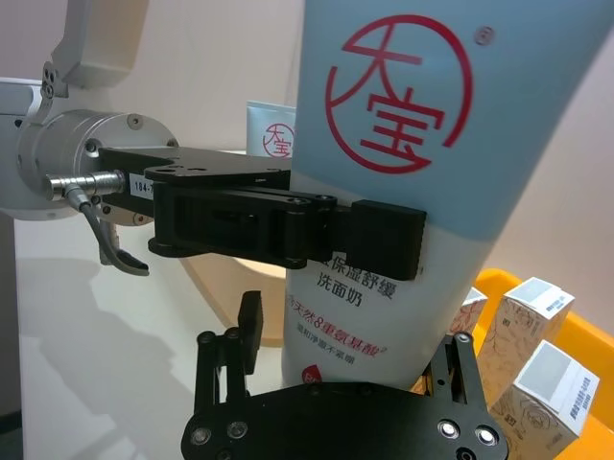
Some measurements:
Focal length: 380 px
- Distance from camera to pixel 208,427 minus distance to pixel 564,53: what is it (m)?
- 0.042 m
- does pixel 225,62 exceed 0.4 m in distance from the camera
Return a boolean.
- True
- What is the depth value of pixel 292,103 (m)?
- 0.843 m
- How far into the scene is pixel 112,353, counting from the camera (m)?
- 0.299 m
